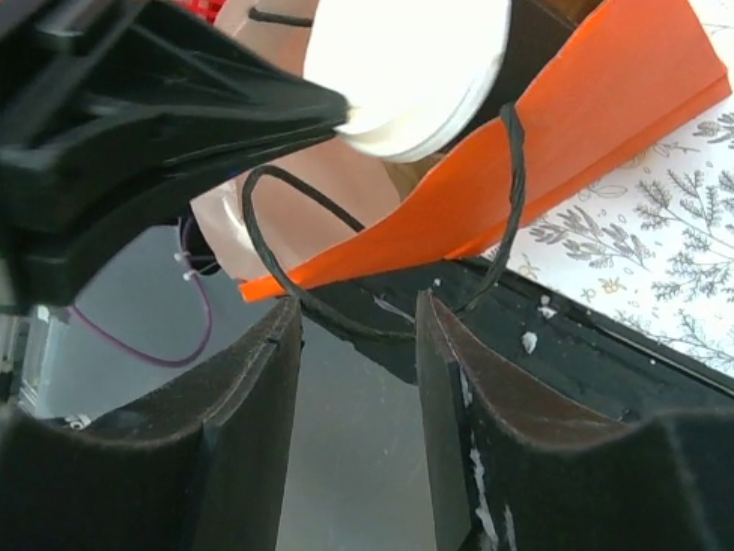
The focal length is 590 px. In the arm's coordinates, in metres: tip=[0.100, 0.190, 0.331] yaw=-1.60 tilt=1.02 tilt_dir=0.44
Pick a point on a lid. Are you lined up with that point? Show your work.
Lid: pixel (411, 26)
Where the gripper would land if lowered straight down: (638, 259)
Gap right in the image ≈ -0.017 m
Gap up in the image ≈ 0.090 m
Image right, in the arm's axes = (cos(yaw), sin(yaw)) = (cos(-1.60), sin(-1.60)) = (-0.029, -1.000)
Image up, in the arm's axes = (-sin(yaw), cos(yaw)) = (1.000, -0.029)
Move = gap right × image right + gap up × image up = -0.017 × (-0.029, -1.000) + 0.090 × (1.000, -0.029) = (0.090, 0.014) m
Goal = tip + move = (0.100, 0.190) + (0.090, 0.014) = (0.190, 0.204) m
Distance to move = √(0.090² + 0.014²) = 0.091 m
Lined up (within 0.02 m)? 0.091 ≥ 0.02, so no
